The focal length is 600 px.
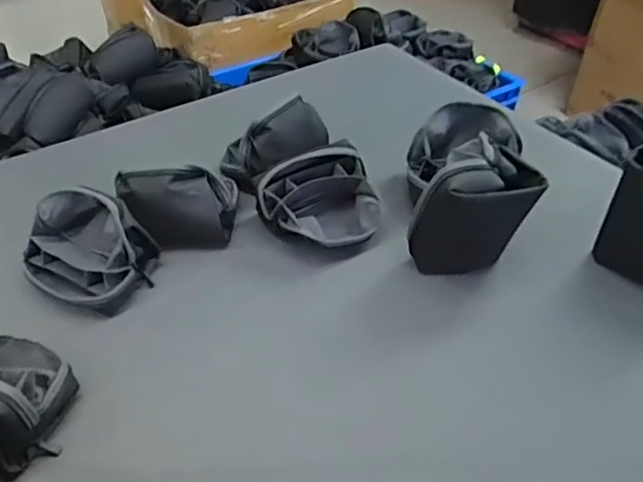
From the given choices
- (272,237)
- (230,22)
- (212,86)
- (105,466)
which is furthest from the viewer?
(230,22)

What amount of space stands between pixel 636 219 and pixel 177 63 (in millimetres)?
1212

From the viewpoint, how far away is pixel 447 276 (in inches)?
33.43

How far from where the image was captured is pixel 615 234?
2.817 ft

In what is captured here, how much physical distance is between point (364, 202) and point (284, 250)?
0.467 feet

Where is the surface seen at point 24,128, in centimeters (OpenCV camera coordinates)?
(-62.0, -23.5, 120.6)

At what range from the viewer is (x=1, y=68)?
1.297m

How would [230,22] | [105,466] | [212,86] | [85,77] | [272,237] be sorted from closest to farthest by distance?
[105,466] → [272,237] → [85,77] → [212,86] → [230,22]

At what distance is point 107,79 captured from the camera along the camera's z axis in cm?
146.4

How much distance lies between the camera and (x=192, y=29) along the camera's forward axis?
2.185m

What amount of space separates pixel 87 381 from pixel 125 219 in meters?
0.212

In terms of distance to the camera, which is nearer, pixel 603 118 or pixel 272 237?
pixel 272 237

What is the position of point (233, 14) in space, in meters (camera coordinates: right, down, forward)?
(-0.340, -0.871, 2.281)

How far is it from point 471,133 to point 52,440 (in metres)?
0.741

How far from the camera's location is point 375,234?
35.04 inches

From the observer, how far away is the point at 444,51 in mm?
2129

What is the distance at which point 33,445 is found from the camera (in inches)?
25.03

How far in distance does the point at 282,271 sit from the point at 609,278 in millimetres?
433

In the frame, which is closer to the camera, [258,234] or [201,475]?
[201,475]

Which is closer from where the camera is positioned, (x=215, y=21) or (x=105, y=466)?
(x=105, y=466)

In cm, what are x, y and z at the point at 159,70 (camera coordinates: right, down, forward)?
(-42.9, -45.0, 155.4)

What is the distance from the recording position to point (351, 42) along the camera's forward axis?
207.0 centimetres

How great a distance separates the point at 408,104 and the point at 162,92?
0.625m
